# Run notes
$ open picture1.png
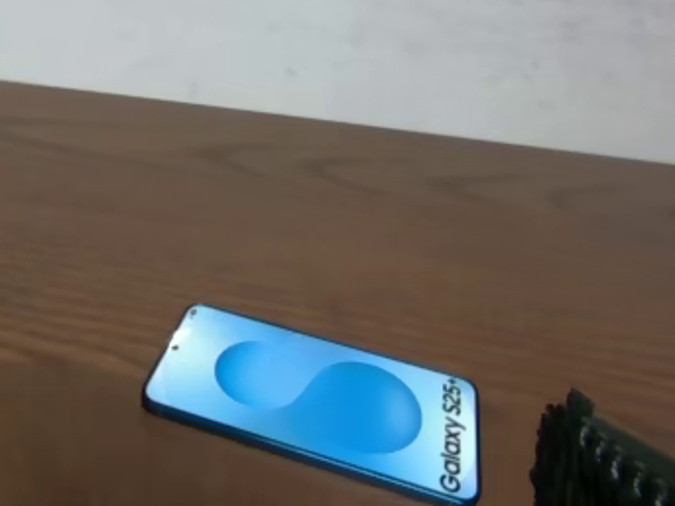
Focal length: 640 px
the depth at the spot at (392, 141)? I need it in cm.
60.6 cm
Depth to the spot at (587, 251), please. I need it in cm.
50.5 cm
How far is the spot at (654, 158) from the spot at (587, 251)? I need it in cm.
22.9 cm
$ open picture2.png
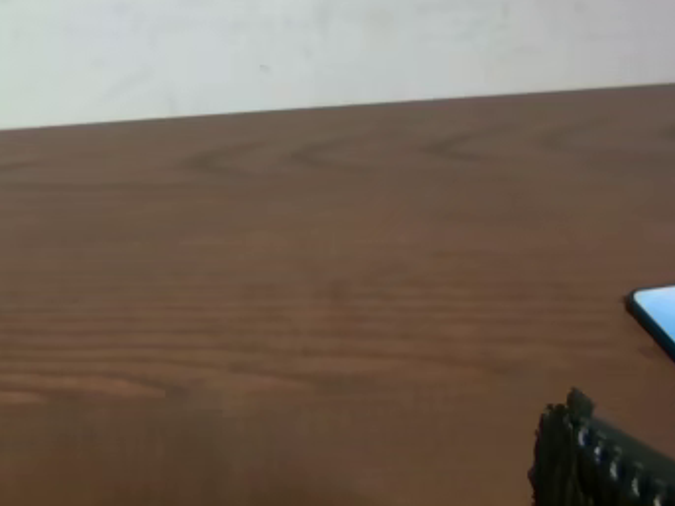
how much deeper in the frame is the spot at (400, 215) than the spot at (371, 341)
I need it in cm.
10.4 cm
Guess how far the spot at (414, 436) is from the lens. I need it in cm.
30.2 cm
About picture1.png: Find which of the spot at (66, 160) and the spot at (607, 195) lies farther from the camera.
the spot at (607, 195)
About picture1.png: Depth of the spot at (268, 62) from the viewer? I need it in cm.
58.0 cm
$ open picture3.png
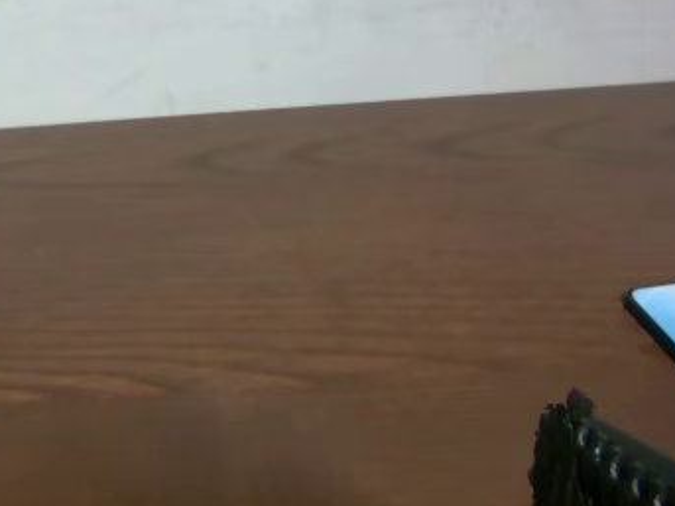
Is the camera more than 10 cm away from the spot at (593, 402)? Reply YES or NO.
YES
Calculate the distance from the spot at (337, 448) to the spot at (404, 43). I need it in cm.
40.8 cm
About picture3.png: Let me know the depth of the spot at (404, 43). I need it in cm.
58.8 cm
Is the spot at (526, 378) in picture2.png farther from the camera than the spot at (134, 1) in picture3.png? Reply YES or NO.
NO
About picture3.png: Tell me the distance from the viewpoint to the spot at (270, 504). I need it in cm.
26.8 cm
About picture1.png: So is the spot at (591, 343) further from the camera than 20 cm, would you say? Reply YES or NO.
YES
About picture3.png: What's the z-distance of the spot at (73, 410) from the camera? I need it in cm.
30.1 cm
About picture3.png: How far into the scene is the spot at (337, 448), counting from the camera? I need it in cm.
29.4 cm
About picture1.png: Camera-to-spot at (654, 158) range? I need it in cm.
67.4 cm
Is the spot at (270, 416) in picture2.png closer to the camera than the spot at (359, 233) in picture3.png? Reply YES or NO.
YES
